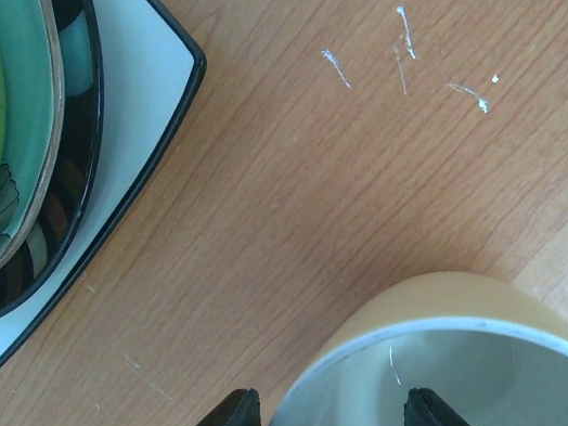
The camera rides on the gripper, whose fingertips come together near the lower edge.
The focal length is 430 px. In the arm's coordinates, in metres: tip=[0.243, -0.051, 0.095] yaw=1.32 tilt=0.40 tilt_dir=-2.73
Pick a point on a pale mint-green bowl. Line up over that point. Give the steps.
Pale mint-green bowl: pixel (23, 23)
Going straight down, the gripper lands at: (384, 318)
Gap right in the image ≈ -0.123 m
Gap up in the image ≈ 0.113 m
Image right, in the arm's axes = (cos(yaw), sin(yaw)) = (cos(1.32), sin(1.32)) = (0.248, 0.969)
Image up, in the arm's axes = (-sin(yaw), cos(yaw)) = (-0.969, 0.248)
Move = gap right × image right + gap up × image up = -0.123 × (0.248, 0.969) + 0.113 × (-0.969, 0.248) = (-0.140, -0.091) m
New position = tip + move = (0.243, -0.051) + (-0.140, -0.091) = (0.103, -0.142) m
Distance to move = √((-0.140)² + (-0.091)²) = 0.167 m
Lined up to begin with (within 0.02 m)? 0.167 ≥ 0.02, so no
